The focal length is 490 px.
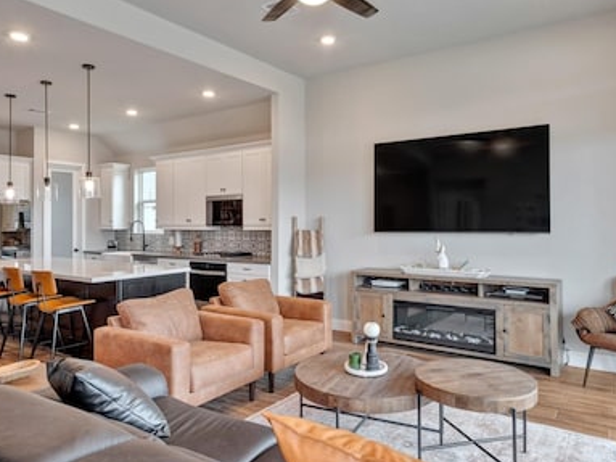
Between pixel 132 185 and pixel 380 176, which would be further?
pixel 132 185

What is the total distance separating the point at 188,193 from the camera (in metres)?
7.26

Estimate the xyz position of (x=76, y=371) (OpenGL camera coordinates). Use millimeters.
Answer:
(-843, -506, -1774)

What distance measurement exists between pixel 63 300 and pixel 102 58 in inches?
92.1

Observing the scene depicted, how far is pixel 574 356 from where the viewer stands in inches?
178

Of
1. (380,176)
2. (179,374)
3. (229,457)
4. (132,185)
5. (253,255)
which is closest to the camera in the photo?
(229,457)

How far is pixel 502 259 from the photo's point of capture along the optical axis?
4.89m

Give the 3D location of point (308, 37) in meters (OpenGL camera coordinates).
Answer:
(0.00, 1.91, -4.73)

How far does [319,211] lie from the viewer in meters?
6.10

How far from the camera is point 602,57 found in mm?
4315

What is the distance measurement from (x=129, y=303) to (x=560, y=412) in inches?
121

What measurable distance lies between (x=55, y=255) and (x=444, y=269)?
6456 millimetres

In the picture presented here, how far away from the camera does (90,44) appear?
4.16 meters

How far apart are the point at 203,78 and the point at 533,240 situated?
3.75m

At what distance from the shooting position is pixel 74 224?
8259 millimetres

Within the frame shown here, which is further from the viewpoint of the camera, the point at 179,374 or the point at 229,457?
the point at 179,374

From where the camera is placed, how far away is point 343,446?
3.64 ft

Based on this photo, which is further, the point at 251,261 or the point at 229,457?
the point at 251,261

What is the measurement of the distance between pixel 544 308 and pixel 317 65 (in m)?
3.49

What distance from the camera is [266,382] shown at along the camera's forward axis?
3.98 metres

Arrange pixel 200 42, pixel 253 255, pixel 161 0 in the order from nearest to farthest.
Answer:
pixel 161 0 < pixel 200 42 < pixel 253 255

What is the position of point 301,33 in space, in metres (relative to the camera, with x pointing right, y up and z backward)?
(-0.06, 1.90, -4.59)

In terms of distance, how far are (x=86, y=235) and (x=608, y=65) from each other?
7.85 metres
